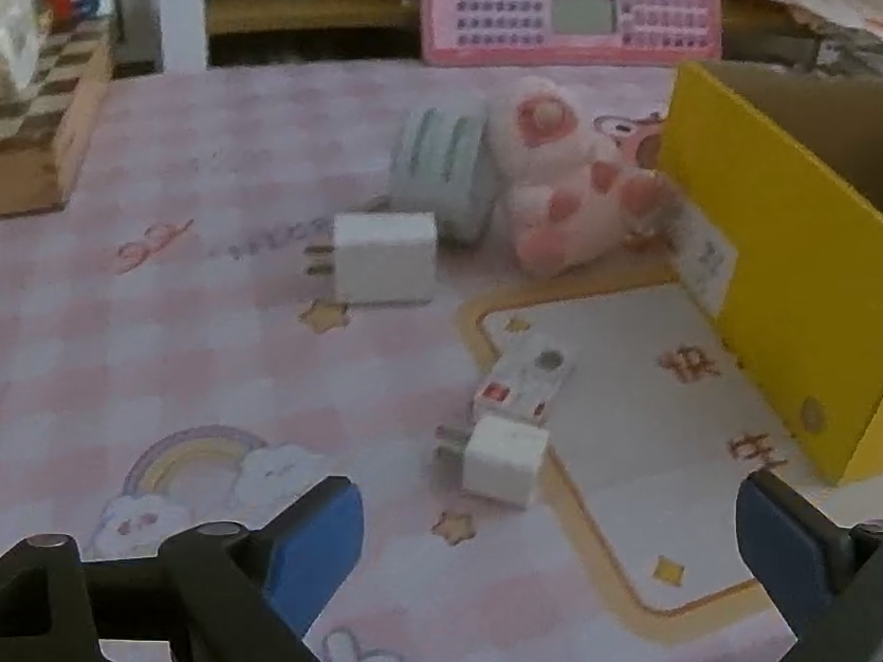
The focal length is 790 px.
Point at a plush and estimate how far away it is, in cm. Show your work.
Location: (576, 196)
Edge pixels: (522, 79), (608, 252)
Apparent span = sqrt((608 - 522)^2 + (252 - 79)^2) = 193 px
Actual span ≈ 10.2 cm
Depth = focal length * actual span / apparent span = 790 * 10.2 / 193 = 41.8 cm
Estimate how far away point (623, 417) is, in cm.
35.3
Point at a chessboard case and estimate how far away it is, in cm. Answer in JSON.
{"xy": [12, 158], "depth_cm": 39.3}
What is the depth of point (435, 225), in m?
0.382
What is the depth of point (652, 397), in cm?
36.6
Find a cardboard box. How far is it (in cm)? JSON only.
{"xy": [811, 182], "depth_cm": 32.7}
